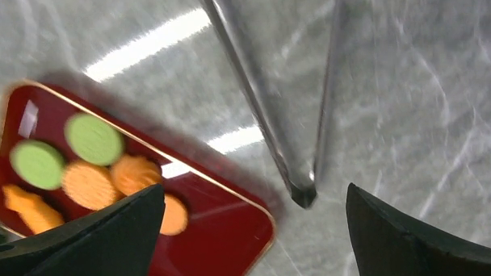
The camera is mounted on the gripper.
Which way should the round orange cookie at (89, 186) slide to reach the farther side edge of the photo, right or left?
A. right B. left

A. right

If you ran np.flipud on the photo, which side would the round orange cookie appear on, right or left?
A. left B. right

A. left

